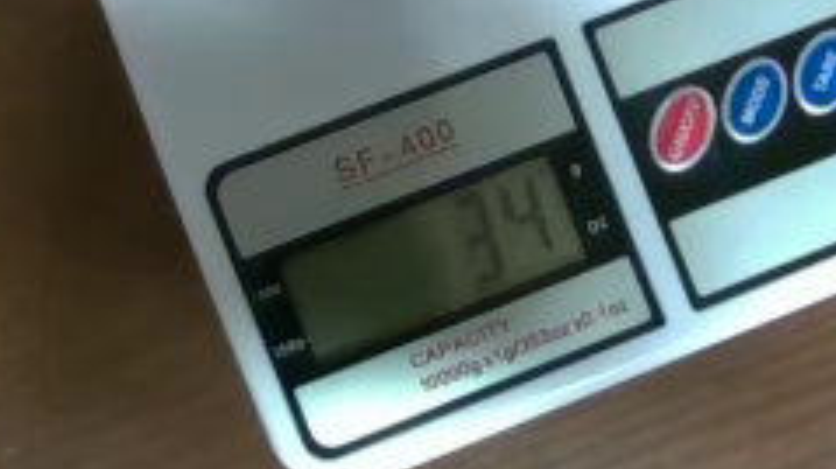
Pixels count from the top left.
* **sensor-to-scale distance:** 0.205 metres
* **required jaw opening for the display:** 0.020 metres
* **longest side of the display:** 0.051 metres
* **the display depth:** 0.202 metres
